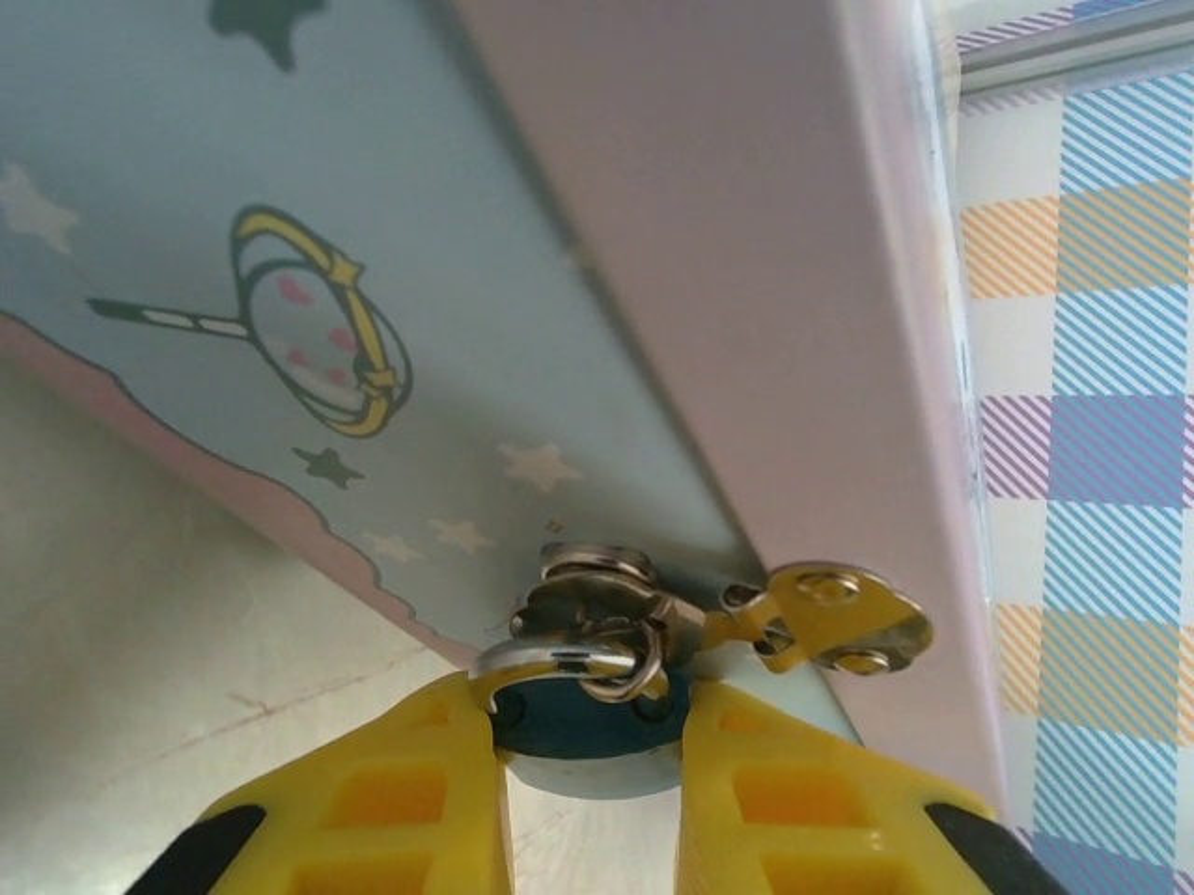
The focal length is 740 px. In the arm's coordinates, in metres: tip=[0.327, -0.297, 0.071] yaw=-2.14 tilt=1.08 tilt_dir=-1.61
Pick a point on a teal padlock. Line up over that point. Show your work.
Teal padlock: pixel (583, 724)
Spot straight below the gripper: (592, 727)
Offset right in the picture ~ -0.007 m
Offset up in the picture ~ 0.002 m
Picture right, in the arm's axes = (cos(yaw), sin(yaw)) = (cos(-2.14), sin(-2.14)) = (-0.539, -0.842)
Picture up, in the arm's axes = (-sin(yaw), cos(yaw)) = (0.842, -0.539)
Move = offset right * picture right + offset up * picture up = -0.007 * (-0.539, -0.842) + 0.002 * (0.842, -0.539) = (0.005, 0.005) m
Target = tip + move = (0.327, -0.297) + (0.005, 0.005) = (0.332, -0.292) m
Distance to move = sqrt(0.005**2 + 0.005**2) = 0.007 m
Lined up already (within 0.02 m)? 0.007 < 0.02, so yes
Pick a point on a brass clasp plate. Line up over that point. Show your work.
Brass clasp plate: pixel (844, 618)
Spot straight below the gripper: (592, 727)
Offset right in the picture ~ -0.001 m
Offset up in the picture ~ 0.017 m
Picture right, in the arm's axes = (cos(yaw), sin(yaw)) = (cos(-2.14), sin(-2.14)) = (-0.539, -0.842)
Picture up, in the arm's axes = (-sin(yaw), cos(yaw)) = (0.842, -0.539)
Move = offset right * picture right + offset up * picture up = -0.001 * (-0.539, -0.842) + 0.017 * (0.842, -0.539) = (0.015, -0.008) m
Target = tip + move = (0.327, -0.297) + (0.015, -0.008) = (0.342, -0.305) m
Distance to move = sqrt(0.015**2 + (-0.008)**2) = 0.017 m
Lined up already (within 0.02 m)? 0.017 < 0.02, so yes
